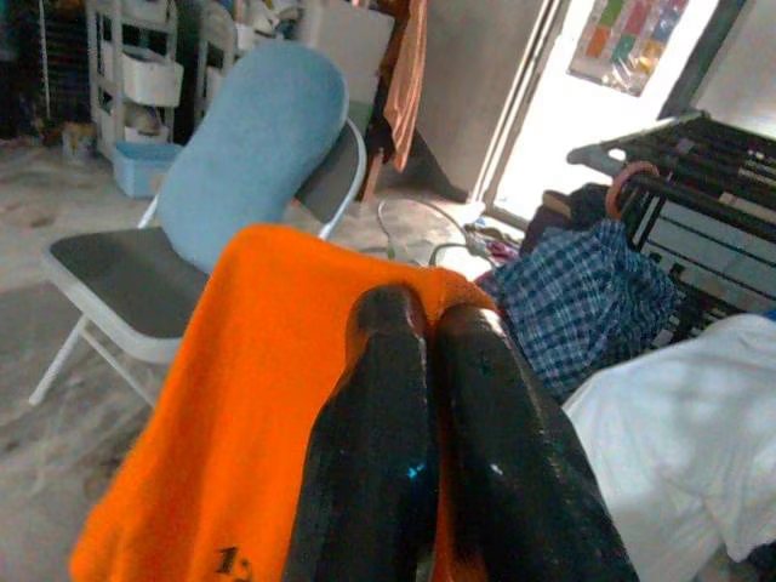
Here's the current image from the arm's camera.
(1) With the camera held level facing north, which way from centre lies the drying rack at [709, 212], east or west?
Solution: east
(2) If I flick the drying rack at [709, 212] sideways toward whichever left-or-right border of the image is farthest, does it go right or left?
Solution: left
